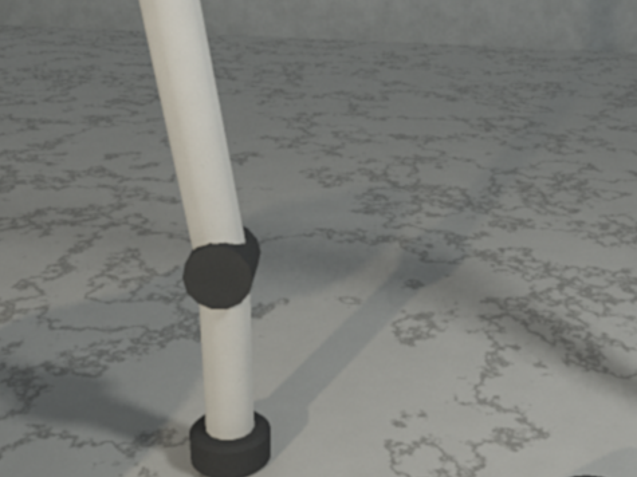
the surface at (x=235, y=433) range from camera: 27.8 inches
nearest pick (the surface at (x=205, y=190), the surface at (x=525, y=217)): The surface at (x=205, y=190)
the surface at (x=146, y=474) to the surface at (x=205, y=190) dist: 10.5 inches
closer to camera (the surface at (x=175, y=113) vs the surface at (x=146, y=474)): The surface at (x=175, y=113)
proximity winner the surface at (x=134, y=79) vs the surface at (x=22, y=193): The surface at (x=22, y=193)
